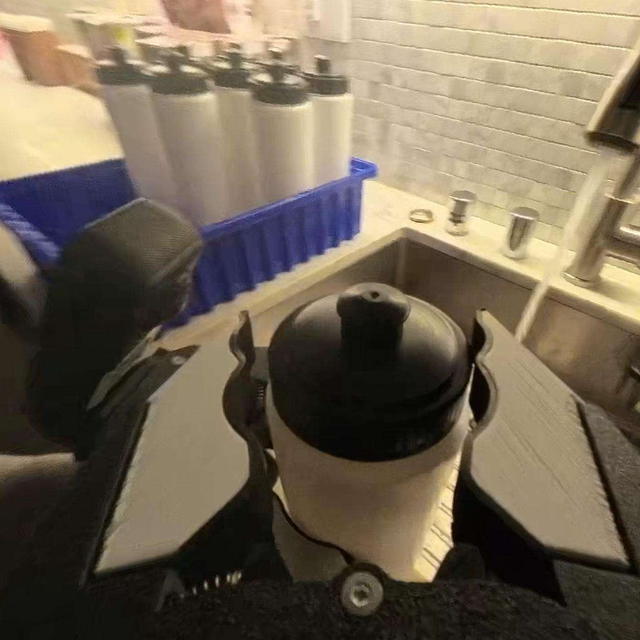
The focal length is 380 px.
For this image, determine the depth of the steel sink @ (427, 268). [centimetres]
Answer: 65.2
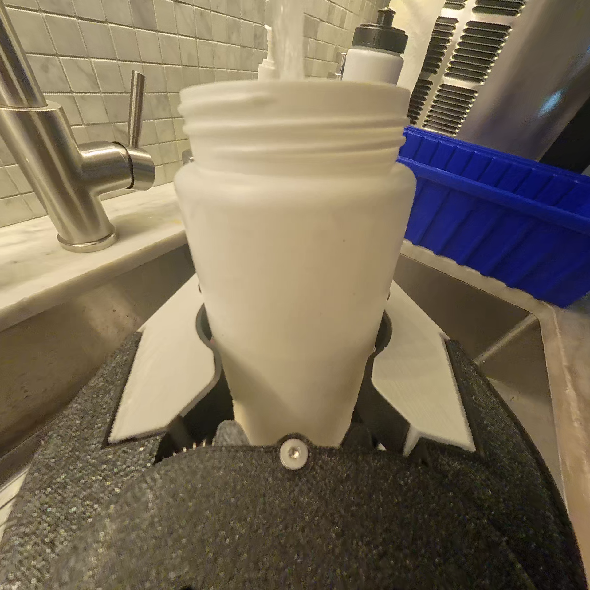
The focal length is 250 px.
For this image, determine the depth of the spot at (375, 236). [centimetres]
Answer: 6.0
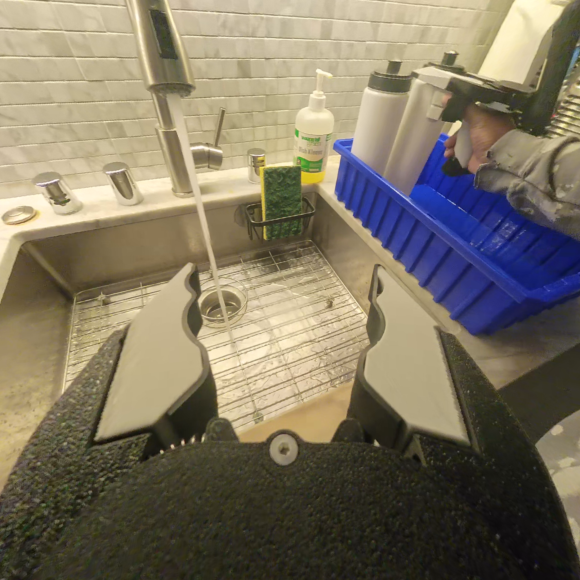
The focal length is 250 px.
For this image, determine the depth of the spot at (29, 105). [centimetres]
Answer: 39.5
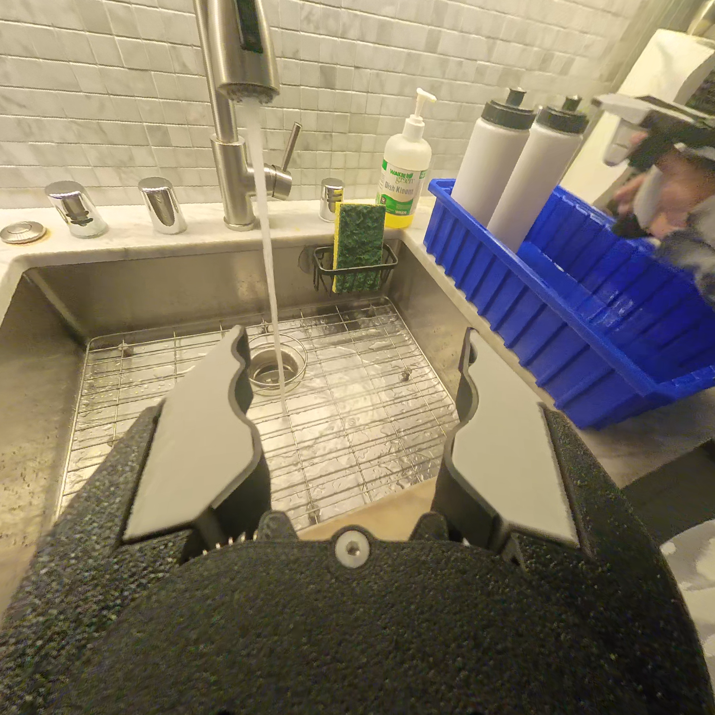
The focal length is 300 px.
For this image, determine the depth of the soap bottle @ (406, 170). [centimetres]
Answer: 48.8
